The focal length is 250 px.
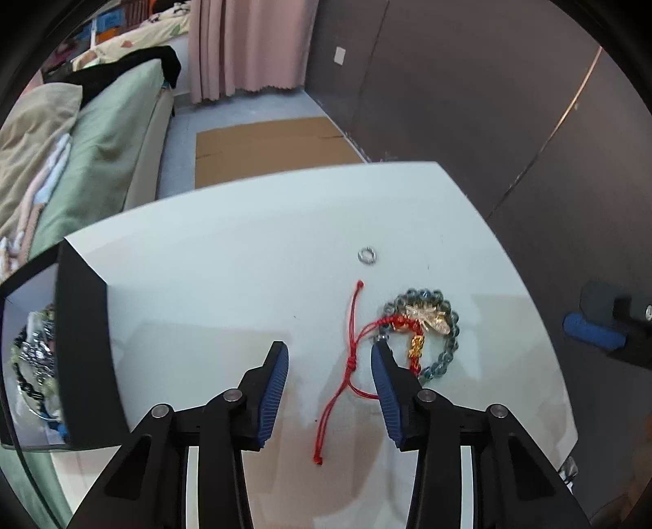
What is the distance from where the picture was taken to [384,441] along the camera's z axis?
0.401 ft

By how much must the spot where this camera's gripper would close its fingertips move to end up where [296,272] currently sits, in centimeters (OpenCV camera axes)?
(-2.1, -4.1, 3.4)

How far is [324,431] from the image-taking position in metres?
0.121

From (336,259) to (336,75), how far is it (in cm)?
124.7

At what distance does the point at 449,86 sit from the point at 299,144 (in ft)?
2.191

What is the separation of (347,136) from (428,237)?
1.061m

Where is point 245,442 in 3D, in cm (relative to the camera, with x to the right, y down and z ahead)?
(-2.6, 4.9, 6.3)

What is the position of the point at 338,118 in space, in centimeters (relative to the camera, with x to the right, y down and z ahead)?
(5.0, -81.6, 104.9)

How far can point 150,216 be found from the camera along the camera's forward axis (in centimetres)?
16.6

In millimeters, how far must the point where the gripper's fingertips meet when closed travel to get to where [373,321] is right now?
41

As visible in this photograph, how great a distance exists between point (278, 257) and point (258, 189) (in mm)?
71

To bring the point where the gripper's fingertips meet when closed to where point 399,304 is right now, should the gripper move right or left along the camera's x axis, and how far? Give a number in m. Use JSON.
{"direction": "right", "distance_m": 0.047}

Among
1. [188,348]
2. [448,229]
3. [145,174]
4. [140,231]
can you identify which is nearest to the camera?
[188,348]

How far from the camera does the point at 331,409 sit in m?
0.128

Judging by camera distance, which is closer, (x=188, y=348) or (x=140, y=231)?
(x=188, y=348)

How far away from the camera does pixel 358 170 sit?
225 millimetres

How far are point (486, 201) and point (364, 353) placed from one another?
588mm

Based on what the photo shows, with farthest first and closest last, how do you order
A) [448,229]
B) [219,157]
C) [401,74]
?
[219,157], [401,74], [448,229]

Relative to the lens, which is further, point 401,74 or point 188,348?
point 401,74

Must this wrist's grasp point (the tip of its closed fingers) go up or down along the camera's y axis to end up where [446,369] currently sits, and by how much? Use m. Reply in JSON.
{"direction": "down", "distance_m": 0.022}

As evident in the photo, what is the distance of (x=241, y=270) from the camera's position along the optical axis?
0.158 meters

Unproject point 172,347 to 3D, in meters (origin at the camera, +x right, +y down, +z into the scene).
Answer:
(-0.093, 0.039, 0.127)

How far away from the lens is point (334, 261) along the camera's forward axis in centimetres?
17.3

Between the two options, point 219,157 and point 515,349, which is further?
point 219,157

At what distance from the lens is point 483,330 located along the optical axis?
165mm

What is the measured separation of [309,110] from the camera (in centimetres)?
114.2

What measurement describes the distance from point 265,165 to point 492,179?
76.5 centimetres
